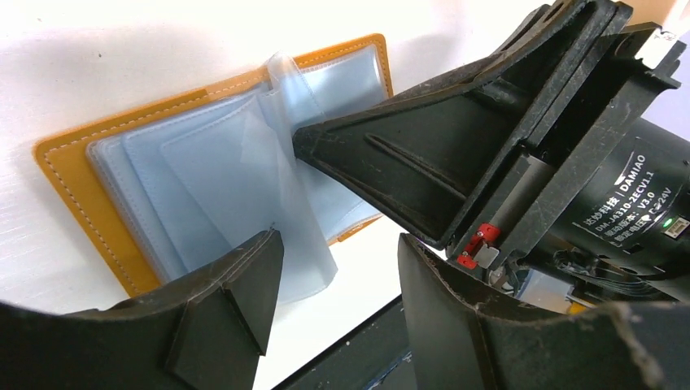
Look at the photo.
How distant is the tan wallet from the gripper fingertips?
10 cm.
